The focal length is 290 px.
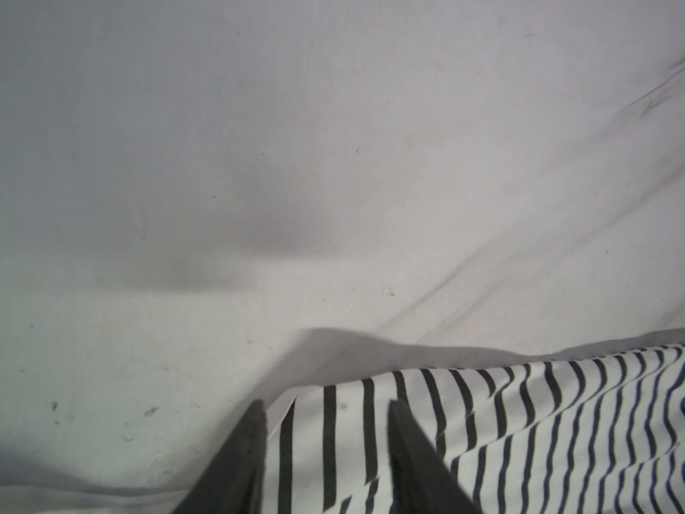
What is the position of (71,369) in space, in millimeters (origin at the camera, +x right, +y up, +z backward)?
(-108, -42, -110)

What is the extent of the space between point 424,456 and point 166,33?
0.510 ft

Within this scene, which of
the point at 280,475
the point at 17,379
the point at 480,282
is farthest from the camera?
the point at 480,282

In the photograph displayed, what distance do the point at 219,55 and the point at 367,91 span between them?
63mm

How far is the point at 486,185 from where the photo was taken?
156mm

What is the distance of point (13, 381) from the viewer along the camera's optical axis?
4.14 inches

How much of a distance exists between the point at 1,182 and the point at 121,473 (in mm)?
117

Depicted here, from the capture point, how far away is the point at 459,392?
6.65 inches

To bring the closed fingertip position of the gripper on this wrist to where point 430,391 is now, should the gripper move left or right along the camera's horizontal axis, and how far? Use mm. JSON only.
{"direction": "right", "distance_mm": 53}

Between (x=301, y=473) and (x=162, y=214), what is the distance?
0.429 feet

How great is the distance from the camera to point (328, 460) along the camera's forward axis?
0.15 m

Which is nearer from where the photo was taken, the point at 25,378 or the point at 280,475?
the point at 25,378

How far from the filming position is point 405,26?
0.13 m

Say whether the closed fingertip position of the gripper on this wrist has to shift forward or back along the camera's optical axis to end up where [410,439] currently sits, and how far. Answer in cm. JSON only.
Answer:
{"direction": "back", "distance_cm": 1.8}

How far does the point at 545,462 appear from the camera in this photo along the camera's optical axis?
7.79 inches

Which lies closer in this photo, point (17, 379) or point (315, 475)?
point (17, 379)

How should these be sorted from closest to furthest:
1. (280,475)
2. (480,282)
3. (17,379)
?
(17,379) < (280,475) < (480,282)

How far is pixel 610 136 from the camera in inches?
7.01

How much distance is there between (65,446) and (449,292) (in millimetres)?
184

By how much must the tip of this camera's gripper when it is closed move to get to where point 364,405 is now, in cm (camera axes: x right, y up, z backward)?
(1.6, -2.2, -5.6)

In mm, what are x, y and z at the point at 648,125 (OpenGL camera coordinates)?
(190, 76, -186)

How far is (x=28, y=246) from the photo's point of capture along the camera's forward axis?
101 millimetres

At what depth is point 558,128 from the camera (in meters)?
0.17

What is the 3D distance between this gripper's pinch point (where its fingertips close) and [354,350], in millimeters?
53

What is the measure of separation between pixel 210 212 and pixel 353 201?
0.207 ft

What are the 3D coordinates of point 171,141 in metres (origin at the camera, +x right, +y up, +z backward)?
(-0.068, 0.043, -0.111)
